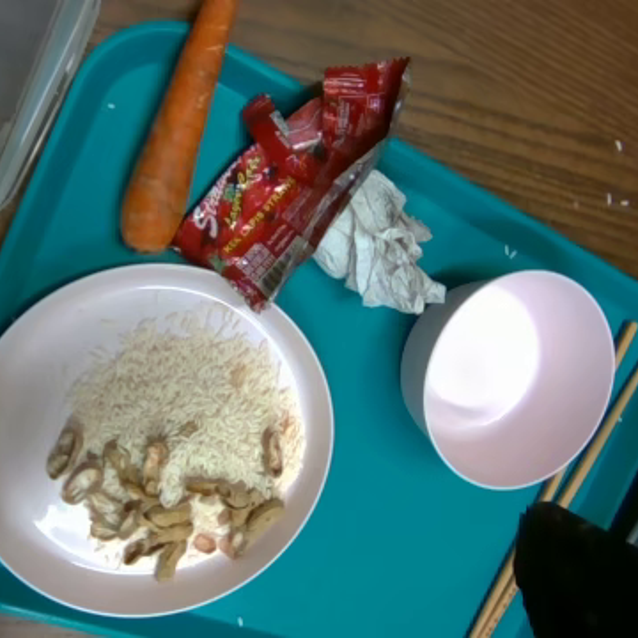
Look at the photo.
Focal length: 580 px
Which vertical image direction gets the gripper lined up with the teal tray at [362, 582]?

Down.

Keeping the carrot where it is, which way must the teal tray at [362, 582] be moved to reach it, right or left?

Left.

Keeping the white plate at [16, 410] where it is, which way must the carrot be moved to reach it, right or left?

Left.

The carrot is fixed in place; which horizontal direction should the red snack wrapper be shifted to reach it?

Left.

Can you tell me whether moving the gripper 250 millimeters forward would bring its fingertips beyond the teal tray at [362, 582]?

Yes.

